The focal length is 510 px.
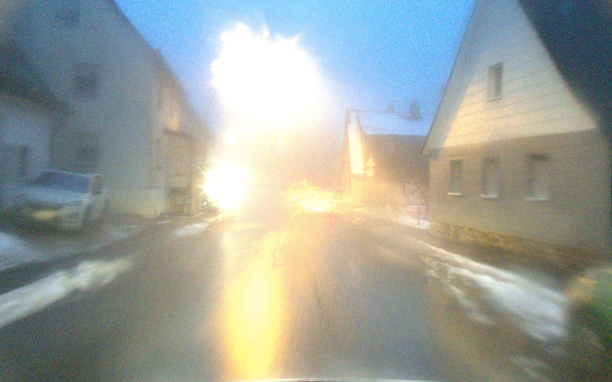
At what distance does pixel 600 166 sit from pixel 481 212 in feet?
14.5

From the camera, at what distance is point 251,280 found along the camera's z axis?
8483 millimetres

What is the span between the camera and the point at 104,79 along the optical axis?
2115 centimetres

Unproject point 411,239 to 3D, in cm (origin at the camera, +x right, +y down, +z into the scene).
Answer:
(311, 153, 1586)

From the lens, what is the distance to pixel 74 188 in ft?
45.6

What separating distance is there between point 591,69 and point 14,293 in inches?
422

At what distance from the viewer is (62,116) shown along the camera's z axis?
2094 centimetres

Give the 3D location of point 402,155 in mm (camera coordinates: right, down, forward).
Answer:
(5294, -1788, 29803)

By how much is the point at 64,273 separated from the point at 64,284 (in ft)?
1.63

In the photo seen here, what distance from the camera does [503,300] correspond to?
733 centimetres

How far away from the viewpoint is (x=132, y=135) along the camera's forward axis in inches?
840

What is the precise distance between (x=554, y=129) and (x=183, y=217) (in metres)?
17.7

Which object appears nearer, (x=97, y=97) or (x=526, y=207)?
(x=526, y=207)

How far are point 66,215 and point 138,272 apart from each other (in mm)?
5840

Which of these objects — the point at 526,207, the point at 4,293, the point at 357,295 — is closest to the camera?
the point at 4,293

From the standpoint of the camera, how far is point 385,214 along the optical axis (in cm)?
2919

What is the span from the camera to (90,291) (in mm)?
7371

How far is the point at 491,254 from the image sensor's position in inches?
473

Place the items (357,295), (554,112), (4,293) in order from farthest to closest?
(554,112)
(357,295)
(4,293)

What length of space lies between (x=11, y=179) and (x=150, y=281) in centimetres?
1048

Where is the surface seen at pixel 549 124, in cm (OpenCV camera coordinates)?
(516, -130, 1114)

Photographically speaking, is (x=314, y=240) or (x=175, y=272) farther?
(x=314, y=240)

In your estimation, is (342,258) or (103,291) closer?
(103,291)
